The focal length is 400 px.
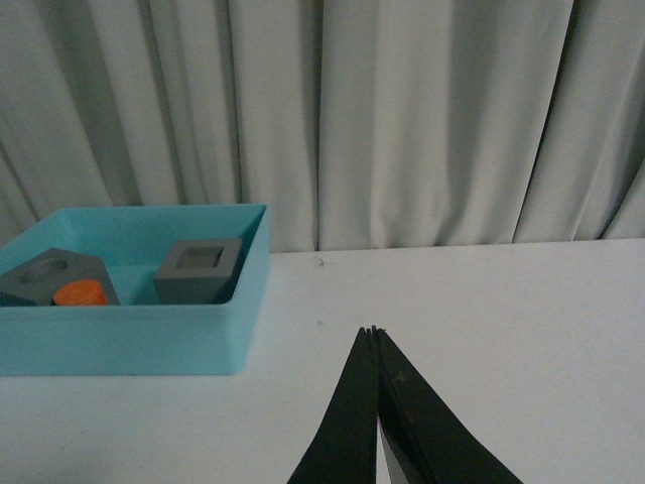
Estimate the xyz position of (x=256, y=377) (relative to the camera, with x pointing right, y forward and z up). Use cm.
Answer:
(-7.3, 44.1, -14.4)

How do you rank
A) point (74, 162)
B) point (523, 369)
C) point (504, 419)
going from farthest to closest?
point (74, 162) > point (523, 369) > point (504, 419)

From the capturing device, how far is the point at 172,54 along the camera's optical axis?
0.48m

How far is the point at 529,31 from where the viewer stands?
0.48 metres

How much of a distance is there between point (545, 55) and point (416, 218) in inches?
10.73

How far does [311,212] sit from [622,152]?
47.2 centimetres

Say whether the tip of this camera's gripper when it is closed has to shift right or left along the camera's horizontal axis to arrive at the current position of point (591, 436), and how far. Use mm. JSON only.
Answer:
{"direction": "right", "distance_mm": 242}

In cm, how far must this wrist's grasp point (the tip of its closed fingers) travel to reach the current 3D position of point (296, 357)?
38.1

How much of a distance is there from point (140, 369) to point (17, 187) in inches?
14.75

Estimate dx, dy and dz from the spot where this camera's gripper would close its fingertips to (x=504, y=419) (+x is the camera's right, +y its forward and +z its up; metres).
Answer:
(0.168, 0.286, -0.146)

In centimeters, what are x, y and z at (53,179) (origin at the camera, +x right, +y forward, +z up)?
(-38.8, 57.2, 9.6)

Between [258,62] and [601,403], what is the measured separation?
53.4cm

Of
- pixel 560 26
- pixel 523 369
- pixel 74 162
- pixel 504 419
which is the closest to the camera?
pixel 504 419

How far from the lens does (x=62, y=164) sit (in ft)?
1.84

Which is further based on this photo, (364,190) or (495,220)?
(495,220)

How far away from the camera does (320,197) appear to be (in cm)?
61.3

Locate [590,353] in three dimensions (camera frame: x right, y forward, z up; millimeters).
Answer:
(307, 458, -123)

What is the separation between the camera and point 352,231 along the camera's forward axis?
0.65 meters

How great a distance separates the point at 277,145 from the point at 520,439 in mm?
447

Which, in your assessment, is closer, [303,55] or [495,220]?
[303,55]

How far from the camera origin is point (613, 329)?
491 millimetres

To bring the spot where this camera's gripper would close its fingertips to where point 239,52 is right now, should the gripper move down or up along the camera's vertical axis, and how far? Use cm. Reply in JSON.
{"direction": "up", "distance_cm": 25.6}

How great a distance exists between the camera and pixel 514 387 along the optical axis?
1.375 feet

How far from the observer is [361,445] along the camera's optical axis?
6.3 cm

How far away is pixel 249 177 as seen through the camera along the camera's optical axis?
0.57 m

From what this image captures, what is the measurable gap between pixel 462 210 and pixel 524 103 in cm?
17.6

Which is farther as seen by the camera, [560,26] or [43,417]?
[560,26]
